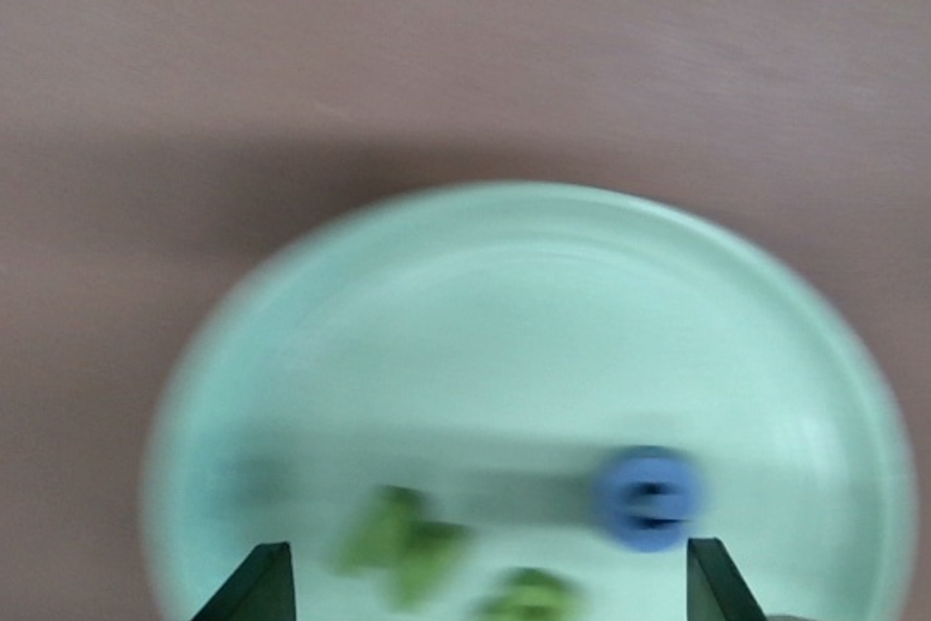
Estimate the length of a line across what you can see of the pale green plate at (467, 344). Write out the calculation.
True size ≈ 22.5 cm
Edge pixels: (152, 451), (907, 451)
Size in pixels = 907 − 152 = 755 px
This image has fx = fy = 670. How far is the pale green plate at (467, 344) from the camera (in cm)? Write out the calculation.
Distance = focal length × true size ÷ size in pixels = 670 × 22.5 ÷ 755 = 20.0 cm
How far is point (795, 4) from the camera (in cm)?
16.6
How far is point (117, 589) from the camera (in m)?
0.212
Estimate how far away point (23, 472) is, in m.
0.202
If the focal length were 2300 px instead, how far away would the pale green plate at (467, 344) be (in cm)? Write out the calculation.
Distance = focal length × true size ÷ size in pixels = 2300 × 22.5 ÷ 755 = 68.5 cm
